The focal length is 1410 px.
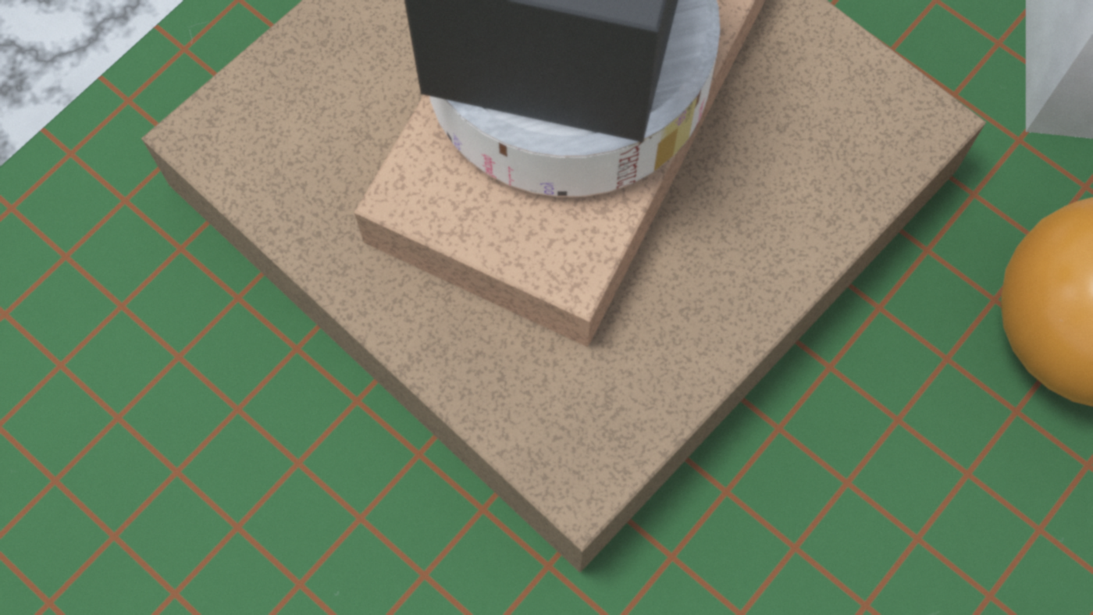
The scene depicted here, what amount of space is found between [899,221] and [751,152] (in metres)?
0.054

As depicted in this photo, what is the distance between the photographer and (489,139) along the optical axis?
38.9cm

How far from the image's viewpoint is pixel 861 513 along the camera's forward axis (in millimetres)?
443

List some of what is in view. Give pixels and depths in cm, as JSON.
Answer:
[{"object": "box", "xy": [686, 302], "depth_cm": 42.9}]

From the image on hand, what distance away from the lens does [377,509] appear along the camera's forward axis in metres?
0.444

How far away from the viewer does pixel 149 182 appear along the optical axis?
0.484 meters

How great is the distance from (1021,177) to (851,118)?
0.075 meters

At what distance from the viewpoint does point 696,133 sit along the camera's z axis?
17.52 inches

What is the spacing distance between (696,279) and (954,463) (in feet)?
0.339

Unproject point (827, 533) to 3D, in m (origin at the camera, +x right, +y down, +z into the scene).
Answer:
(0.088, 0.071, 0.441)

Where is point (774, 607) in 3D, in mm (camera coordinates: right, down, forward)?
(70, 92, 433)

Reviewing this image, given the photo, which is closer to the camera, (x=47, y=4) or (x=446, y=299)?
(x=446, y=299)

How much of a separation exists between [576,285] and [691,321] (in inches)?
1.68

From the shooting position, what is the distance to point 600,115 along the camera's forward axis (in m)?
0.372

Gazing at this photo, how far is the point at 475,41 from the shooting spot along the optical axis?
352 millimetres

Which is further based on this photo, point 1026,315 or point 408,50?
point 408,50

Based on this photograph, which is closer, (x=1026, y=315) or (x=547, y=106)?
(x=547, y=106)

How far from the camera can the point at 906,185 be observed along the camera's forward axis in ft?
1.450
